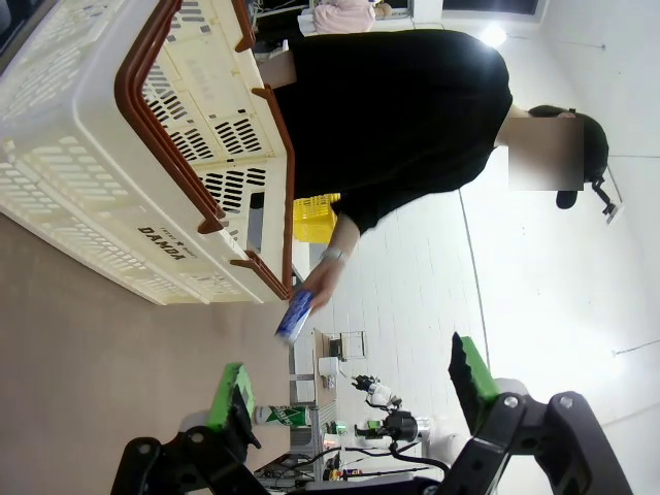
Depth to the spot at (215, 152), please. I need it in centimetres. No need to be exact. ~56 centimetres.
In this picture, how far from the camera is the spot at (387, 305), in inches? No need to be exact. ~164 inches.
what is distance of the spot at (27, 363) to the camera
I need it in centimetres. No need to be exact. ~26 centimetres.
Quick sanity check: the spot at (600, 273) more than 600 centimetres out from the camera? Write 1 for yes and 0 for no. 0
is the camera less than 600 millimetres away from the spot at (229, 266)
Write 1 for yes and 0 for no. 1
